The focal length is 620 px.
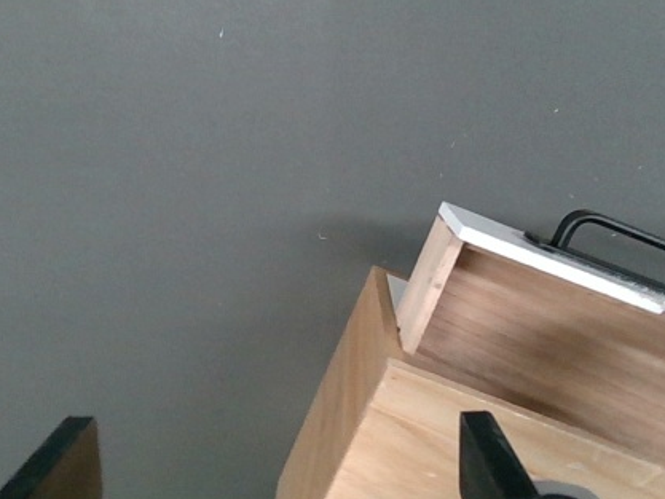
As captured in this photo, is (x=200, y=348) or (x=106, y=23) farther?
(x=200, y=348)

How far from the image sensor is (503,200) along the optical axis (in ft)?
1.88

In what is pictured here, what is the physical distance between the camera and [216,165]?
568mm

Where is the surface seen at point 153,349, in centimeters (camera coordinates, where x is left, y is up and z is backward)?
(17.9, -10.0, -62.1)

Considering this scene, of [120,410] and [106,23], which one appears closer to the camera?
[106,23]

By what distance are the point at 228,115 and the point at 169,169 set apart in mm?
76

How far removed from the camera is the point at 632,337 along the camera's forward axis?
468mm

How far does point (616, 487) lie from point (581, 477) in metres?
0.03

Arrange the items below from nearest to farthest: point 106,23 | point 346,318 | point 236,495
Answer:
point 106,23
point 346,318
point 236,495

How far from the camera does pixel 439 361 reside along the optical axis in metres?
0.47

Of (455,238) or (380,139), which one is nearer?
(455,238)

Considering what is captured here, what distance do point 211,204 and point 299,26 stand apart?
0.18m

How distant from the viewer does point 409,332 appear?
423mm

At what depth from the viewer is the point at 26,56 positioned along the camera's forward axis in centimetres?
54.3

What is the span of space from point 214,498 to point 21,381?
236 mm

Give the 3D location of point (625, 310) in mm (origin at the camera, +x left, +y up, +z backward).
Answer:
(-218, -45, -464)

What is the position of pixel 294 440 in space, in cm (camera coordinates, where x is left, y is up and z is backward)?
(4.0, -19.7, -64.6)

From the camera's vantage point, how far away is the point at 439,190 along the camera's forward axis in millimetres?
571

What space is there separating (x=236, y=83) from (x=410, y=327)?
0.27m

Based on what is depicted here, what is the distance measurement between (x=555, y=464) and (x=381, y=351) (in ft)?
0.43

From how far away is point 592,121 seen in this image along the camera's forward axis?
0.55 metres

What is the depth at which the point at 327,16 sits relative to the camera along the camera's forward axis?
0.53m

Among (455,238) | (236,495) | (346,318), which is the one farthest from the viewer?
(236,495)
